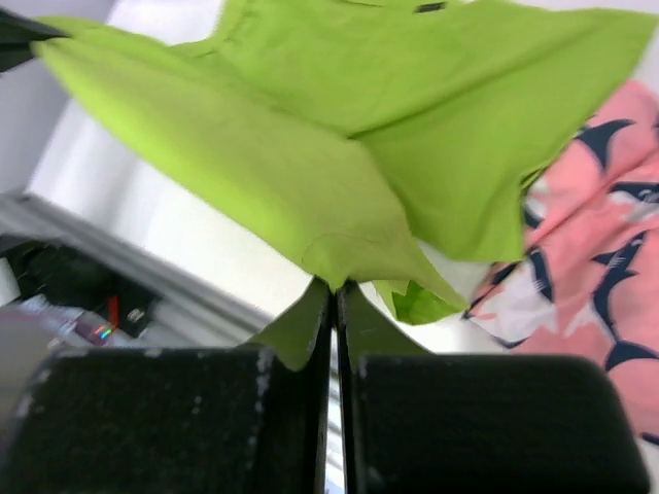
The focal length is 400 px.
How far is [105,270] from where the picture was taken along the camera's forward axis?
21.13 inches

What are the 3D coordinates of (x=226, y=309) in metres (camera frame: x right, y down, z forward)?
(-0.132, 0.072, 0.490)

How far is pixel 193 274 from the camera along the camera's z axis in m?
0.52

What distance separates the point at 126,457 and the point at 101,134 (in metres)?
0.74

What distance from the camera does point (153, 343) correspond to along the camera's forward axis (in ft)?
1.68

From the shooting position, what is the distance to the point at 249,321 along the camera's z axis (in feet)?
1.55

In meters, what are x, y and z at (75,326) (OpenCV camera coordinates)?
(-0.323, 0.096, 0.498)

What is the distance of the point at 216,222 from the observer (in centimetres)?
52.7

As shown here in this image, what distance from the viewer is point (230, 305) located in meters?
0.49

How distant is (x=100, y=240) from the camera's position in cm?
58.4

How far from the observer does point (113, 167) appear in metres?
0.62

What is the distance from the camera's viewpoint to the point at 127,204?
58.6 centimetres

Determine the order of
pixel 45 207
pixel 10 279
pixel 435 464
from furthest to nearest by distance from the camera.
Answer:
pixel 45 207, pixel 10 279, pixel 435 464

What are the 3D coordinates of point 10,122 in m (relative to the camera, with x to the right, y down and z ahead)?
(-0.521, -0.205, 0.642)

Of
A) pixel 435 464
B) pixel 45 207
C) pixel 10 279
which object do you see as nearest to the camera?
pixel 435 464

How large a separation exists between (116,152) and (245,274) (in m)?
0.32

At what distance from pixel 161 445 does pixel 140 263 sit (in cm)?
57.6

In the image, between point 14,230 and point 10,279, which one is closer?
point 10,279

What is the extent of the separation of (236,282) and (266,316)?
6.3cm

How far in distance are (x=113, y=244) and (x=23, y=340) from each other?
17.0 cm

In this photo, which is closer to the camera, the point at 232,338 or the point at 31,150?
the point at 232,338

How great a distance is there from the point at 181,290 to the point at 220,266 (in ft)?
0.20

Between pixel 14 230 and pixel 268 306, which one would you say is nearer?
pixel 268 306
